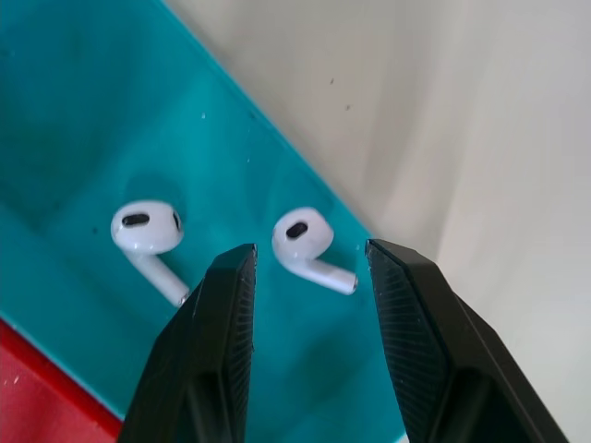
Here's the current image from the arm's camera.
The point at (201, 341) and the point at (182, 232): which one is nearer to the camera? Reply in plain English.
The closer one is the point at (201, 341).
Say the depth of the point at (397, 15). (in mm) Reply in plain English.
It's roughly 122 millimeters from the lens.
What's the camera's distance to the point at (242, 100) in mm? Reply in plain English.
I'd say 120 millimeters.
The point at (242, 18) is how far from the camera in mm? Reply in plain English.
It's about 114 millimeters away.
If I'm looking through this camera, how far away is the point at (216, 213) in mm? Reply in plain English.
Approximately 123 millimeters.
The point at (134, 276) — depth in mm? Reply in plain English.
The camera is 119 millimeters from the point at (134, 276).
